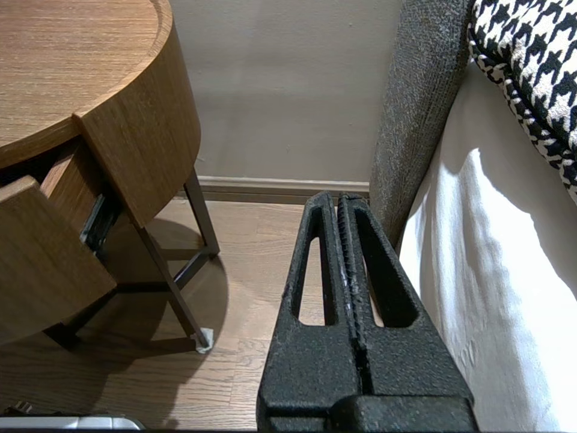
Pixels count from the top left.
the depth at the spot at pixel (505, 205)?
27.0 cm
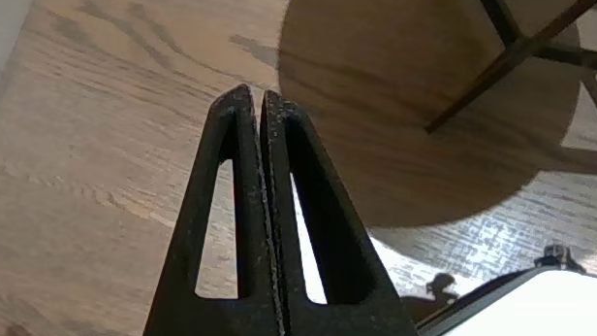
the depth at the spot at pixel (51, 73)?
73.0 cm
